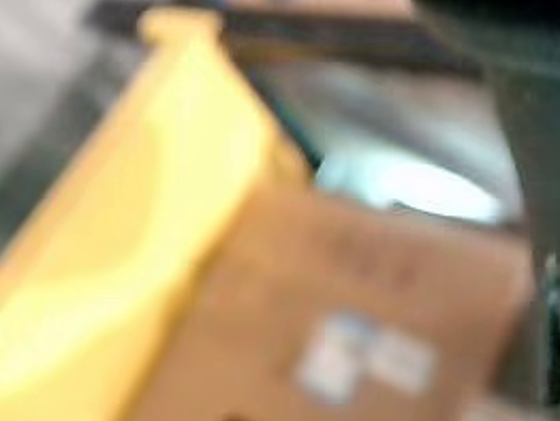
distance camera to the spot at (413, 60) ... 0.421 m
the spot at (443, 33) camera range ... 0.075 m
proximity winner the spot at (45, 417) vs the spot at (302, 146) ... The spot at (45, 417)
